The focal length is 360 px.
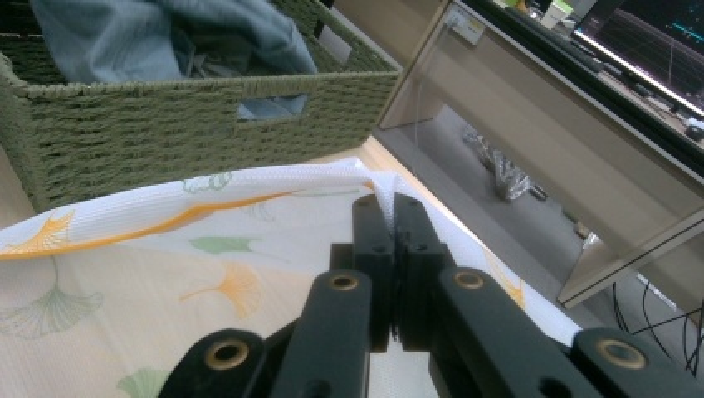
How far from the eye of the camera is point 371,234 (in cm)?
8.8

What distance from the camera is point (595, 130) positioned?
125.9 centimetres

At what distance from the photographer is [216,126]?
0.311 metres

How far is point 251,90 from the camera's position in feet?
1.011

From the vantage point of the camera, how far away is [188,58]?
15.04 inches

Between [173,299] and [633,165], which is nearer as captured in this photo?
[173,299]

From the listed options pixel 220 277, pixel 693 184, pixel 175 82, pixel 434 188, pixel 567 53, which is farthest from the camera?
pixel 434 188

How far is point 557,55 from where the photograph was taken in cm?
85.3

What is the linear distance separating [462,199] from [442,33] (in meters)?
0.757

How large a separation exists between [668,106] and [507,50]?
67.8cm

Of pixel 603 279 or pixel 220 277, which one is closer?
pixel 220 277

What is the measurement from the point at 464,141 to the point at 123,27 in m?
2.066

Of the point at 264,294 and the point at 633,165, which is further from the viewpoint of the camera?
the point at 633,165

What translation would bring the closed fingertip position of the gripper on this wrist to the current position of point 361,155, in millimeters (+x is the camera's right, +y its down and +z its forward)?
(5, -73, 392)

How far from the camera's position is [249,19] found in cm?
37.4

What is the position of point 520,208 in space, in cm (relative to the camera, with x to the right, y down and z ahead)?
(91.0, 3.6, 192.8)

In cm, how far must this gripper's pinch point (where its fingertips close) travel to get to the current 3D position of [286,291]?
22.6

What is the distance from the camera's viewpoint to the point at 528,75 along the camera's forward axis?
4.405ft

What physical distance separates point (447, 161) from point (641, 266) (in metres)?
0.950

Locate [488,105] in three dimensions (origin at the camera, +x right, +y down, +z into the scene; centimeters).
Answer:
(56.5, -39.4, 147.0)

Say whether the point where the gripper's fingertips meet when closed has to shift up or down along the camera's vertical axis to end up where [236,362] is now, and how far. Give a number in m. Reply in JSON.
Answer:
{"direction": "down", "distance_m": 0.017}

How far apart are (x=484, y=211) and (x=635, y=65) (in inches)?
32.87

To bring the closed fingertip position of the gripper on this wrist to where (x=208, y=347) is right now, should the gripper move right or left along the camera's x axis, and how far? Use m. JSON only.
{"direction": "left", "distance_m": 0.032}

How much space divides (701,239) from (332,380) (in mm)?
1579

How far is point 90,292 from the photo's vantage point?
25.1cm

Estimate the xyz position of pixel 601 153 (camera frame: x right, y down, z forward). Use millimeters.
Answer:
(888, -170, 1266)

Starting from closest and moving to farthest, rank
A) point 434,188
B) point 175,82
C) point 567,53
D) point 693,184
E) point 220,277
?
point 175,82
point 220,277
point 567,53
point 693,184
point 434,188
